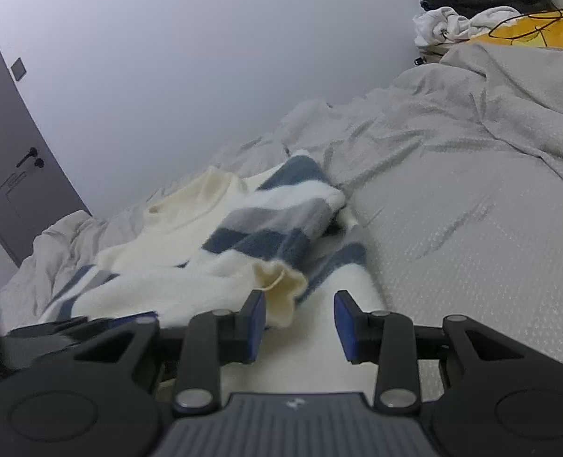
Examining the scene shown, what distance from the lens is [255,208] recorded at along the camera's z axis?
0.387 m

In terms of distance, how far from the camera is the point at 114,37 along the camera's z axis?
1.031 metres

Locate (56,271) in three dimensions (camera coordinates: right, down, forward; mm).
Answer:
(-521, 102, 683)

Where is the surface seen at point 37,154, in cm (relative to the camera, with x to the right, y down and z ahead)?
(-113.9, -33.1, 130.6)

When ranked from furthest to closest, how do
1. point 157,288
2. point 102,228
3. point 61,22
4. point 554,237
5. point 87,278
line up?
point 61,22, point 102,228, point 87,278, point 157,288, point 554,237

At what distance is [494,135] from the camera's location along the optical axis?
0.363m

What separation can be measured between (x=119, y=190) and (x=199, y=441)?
4.845 feet

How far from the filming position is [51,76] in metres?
1.112

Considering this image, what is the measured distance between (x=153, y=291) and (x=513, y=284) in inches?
13.41

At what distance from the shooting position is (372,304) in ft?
0.807

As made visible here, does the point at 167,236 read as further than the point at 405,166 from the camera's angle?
Yes

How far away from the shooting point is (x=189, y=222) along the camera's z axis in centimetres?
53.6

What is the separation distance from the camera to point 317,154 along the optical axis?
0.533 m

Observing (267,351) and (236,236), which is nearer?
(267,351)

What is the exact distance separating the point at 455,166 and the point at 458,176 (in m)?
0.023

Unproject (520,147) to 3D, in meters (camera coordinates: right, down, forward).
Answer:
(0.269, -0.090, 0.320)

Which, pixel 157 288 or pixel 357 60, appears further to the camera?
pixel 357 60

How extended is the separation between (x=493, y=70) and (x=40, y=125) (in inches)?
64.01

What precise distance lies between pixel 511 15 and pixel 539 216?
2.584ft

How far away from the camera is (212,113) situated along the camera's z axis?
3.813 ft

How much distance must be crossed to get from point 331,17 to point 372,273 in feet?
3.226

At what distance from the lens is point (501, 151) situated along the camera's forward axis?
13.34 inches

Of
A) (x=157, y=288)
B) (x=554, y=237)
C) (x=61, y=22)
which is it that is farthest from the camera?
(x=61, y=22)
